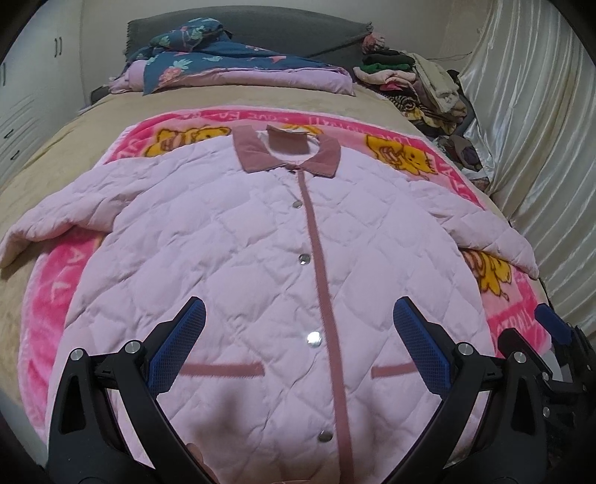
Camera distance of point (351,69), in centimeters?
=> 160.4
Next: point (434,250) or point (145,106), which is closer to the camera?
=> point (434,250)
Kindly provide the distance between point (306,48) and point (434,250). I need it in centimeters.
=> 194.9
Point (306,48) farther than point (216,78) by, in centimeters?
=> 50.8
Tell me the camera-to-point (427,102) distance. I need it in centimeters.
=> 135.3
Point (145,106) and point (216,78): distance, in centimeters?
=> 40.2
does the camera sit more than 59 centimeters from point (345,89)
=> Yes.
